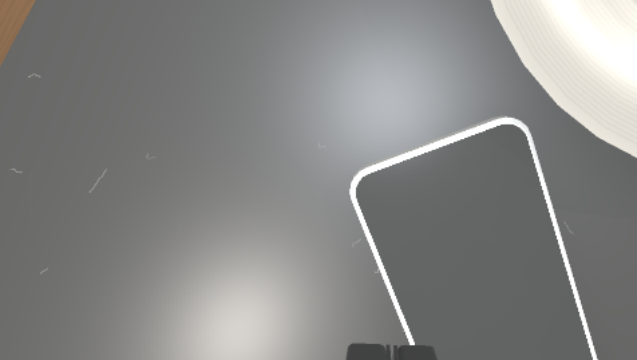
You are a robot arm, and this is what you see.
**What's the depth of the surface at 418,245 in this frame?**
180 millimetres

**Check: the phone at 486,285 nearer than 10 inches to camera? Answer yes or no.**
Yes

